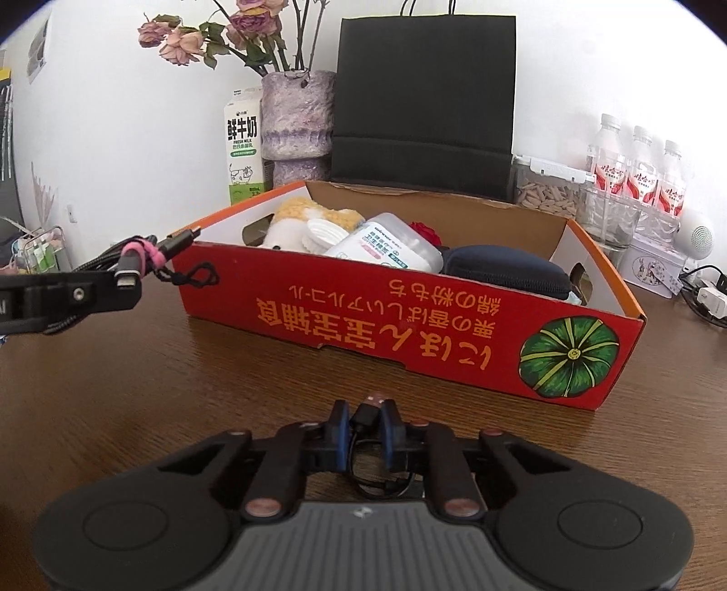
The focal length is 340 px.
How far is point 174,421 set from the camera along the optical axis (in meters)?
0.170

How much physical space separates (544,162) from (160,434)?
1.557 ft

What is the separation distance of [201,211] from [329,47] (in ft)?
1.641

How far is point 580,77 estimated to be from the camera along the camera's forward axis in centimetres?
33.2

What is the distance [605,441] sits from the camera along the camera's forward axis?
0.512ft

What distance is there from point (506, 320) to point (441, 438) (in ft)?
0.320

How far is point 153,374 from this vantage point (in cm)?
20.1

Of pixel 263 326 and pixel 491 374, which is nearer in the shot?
pixel 491 374

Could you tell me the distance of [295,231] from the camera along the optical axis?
0.272 m

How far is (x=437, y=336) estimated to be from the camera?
184mm

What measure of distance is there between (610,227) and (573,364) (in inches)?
11.45

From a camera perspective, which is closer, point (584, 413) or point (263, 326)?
point (584, 413)

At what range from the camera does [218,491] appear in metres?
0.062

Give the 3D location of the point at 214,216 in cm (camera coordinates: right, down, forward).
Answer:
(-13.3, -9.9, 26.7)

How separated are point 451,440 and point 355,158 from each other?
45.2 cm

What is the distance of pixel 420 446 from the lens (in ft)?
0.297

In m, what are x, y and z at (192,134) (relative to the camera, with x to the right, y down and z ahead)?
(-0.408, -0.459, 0.626)

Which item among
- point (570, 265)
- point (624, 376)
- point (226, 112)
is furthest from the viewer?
point (226, 112)

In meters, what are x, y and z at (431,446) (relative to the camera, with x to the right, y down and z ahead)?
(0.017, 0.031, 0.083)

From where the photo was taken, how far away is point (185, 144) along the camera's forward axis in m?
0.650

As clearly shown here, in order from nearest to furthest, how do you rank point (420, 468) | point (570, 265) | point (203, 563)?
1. point (203, 563)
2. point (420, 468)
3. point (570, 265)

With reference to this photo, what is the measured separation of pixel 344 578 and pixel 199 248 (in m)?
0.225

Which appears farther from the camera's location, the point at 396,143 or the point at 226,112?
the point at 226,112
